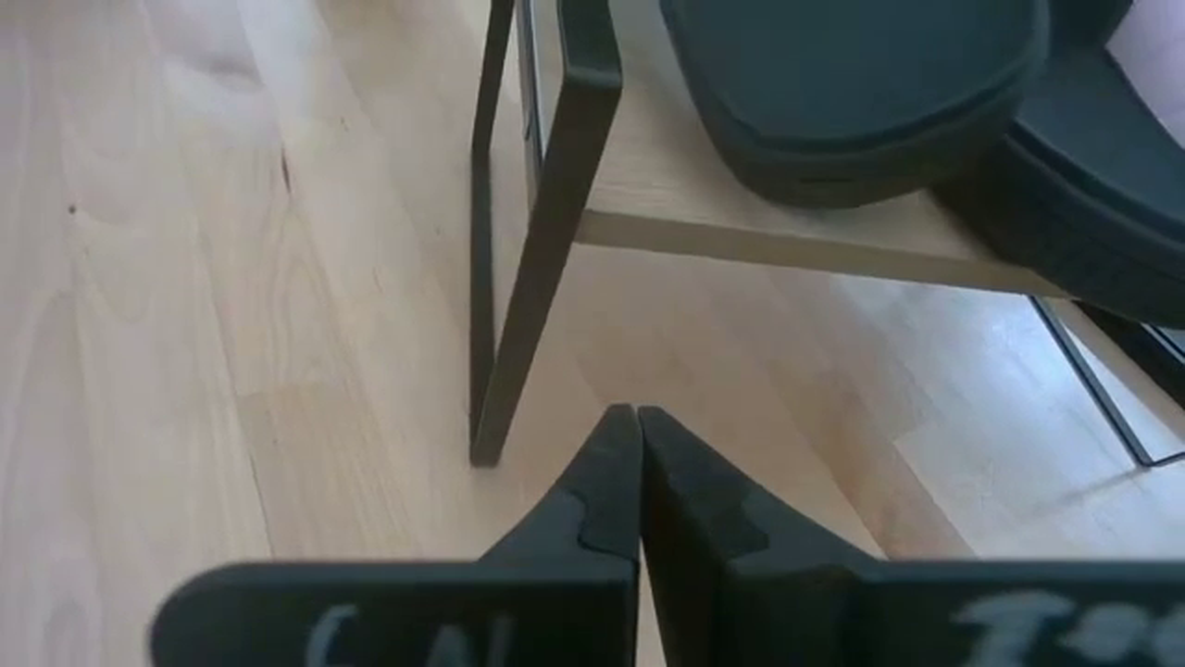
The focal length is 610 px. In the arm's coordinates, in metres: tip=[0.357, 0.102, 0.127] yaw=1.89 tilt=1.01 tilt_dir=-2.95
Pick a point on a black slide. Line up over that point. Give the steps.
Black slide: pixel (858, 93)
Spot straight below the gripper: (537, 613)
Gap right in the image ~ 0.042 m
Gap up in the image ~ 0.073 m
Image right, in the arm's axes = (cos(yaw), sin(yaw)) = (cos(1.89), sin(1.89)) = (-0.314, 0.949)
Image up, in the arm's axes = (-sin(yaw), cos(yaw)) = (-0.949, -0.314)
Move = gap right * image right + gap up * image up = 0.042 * (-0.314, 0.949) + 0.073 * (-0.949, -0.314) = (-0.082, 0.017) m
Target = tip + move = (0.357, 0.102) + (-0.082, 0.017) = (0.275, 0.119) m
Distance to move = sqrt((-0.082)**2 + 0.017**2) = 0.084 m
Lined up before moving (within 0.02 m)? 0.084 >= 0.02, so no
